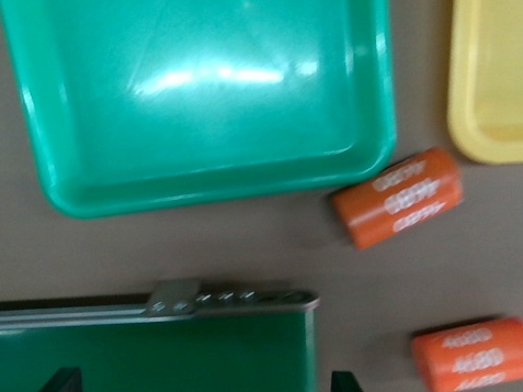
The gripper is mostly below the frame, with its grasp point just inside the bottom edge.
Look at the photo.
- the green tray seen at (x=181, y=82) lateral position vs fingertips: 2.9 cm left
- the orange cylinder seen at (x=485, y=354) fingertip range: 25.2 cm
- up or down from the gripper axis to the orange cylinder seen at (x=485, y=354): Down
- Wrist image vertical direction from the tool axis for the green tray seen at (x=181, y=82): Up
